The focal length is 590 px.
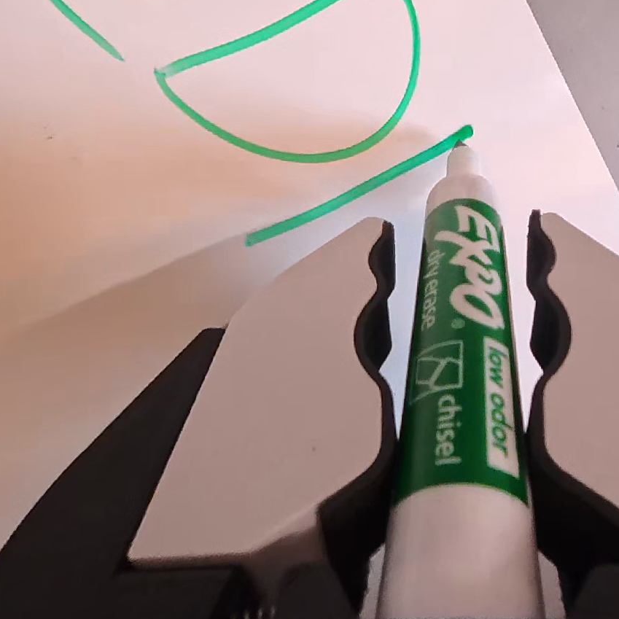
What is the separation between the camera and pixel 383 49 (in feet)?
0.485

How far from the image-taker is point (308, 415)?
0.083 meters

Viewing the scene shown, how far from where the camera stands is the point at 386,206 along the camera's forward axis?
16.0 centimetres

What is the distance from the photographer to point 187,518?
74 millimetres

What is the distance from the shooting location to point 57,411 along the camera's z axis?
0.610 feet

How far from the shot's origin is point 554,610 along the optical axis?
0.659 feet

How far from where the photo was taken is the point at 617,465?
6.6 centimetres
